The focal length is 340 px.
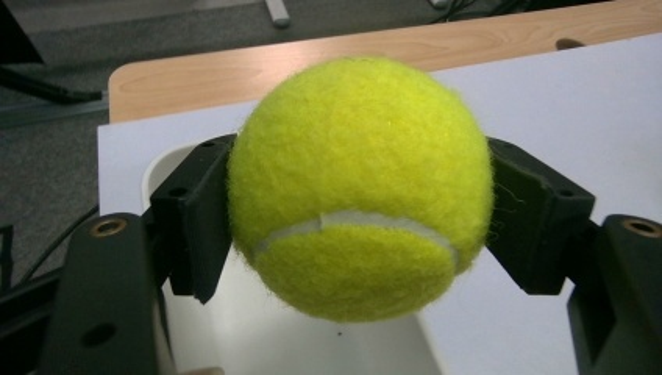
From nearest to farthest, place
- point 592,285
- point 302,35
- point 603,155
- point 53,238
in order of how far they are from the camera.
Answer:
point 592,285 → point 603,155 → point 53,238 → point 302,35

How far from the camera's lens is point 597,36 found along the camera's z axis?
467mm

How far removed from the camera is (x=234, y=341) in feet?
0.69

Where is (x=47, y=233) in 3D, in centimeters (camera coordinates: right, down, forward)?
(-77.5, 12.5, 91.8)

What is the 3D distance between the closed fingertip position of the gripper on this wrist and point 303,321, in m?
0.15

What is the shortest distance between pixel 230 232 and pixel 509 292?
8.71 inches

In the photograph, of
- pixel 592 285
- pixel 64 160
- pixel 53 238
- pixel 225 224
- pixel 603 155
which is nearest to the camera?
pixel 592 285

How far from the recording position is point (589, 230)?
7.7 centimetres

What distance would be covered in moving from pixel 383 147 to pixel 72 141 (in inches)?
51.54

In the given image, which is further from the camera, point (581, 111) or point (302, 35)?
point (302, 35)

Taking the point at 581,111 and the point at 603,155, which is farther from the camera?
the point at 581,111

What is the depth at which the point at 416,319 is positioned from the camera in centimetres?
13.7

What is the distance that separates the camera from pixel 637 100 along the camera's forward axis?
0.37 metres

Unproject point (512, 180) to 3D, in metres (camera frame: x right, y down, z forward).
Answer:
(0.047, -0.002, 0.088)

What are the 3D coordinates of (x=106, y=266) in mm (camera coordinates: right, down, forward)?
(-41, 15, 62)

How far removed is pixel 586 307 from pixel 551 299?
0.673ft

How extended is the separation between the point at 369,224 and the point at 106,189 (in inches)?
9.97

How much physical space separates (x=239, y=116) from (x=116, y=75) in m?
0.15

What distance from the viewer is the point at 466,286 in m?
0.24

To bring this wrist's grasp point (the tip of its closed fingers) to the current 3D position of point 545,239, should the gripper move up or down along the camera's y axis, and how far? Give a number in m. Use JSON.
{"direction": "down", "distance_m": 0.017}

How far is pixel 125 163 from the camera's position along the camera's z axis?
26.5cm

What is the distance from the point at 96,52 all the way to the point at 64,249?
810mm

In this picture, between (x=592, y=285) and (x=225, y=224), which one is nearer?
(x=592, y=285)

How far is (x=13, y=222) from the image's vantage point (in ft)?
3.03

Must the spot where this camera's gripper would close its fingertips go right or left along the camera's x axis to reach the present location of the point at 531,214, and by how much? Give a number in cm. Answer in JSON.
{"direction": "right", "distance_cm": 4.4}

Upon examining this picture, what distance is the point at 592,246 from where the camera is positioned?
0.07 meters

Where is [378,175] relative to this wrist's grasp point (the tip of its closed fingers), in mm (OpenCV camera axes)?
(5, 2, -40)
